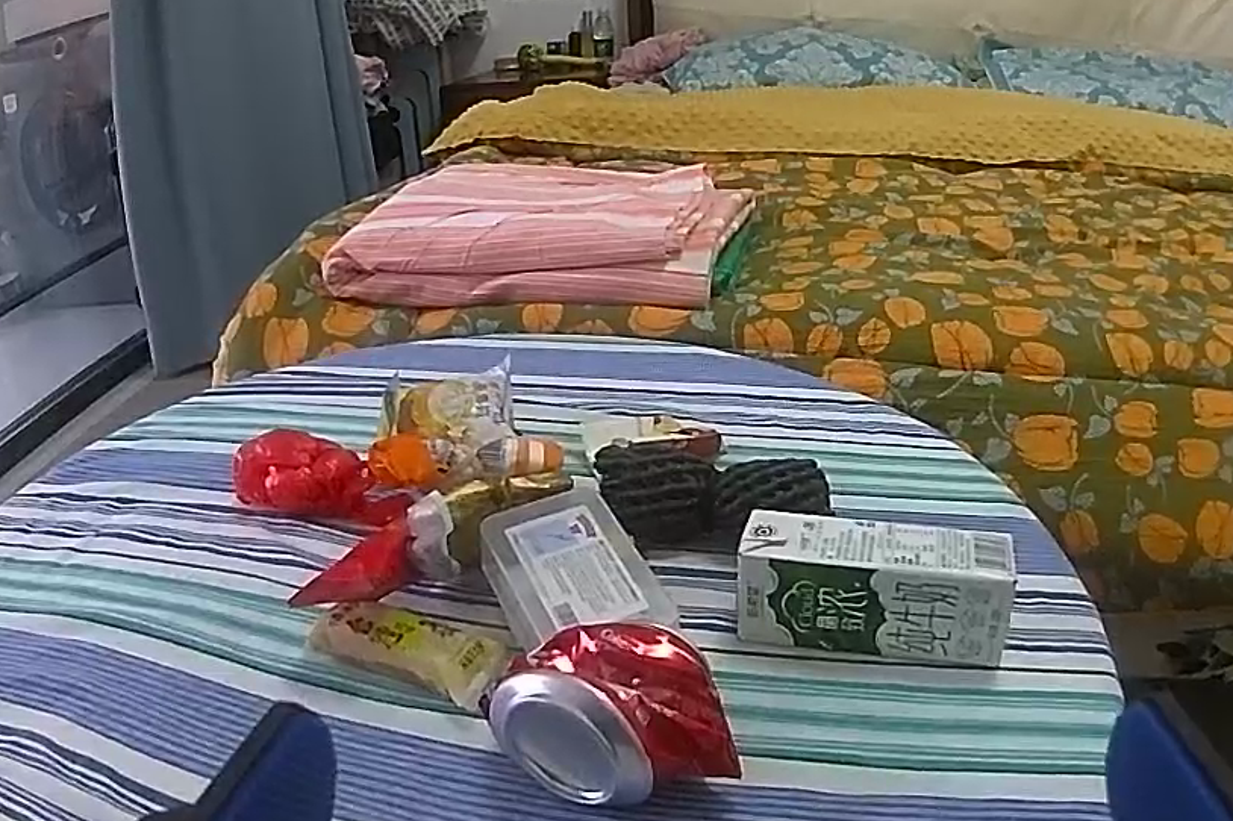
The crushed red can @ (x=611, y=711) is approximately 3 inches in width.
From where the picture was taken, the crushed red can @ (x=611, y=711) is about 12 inches away.
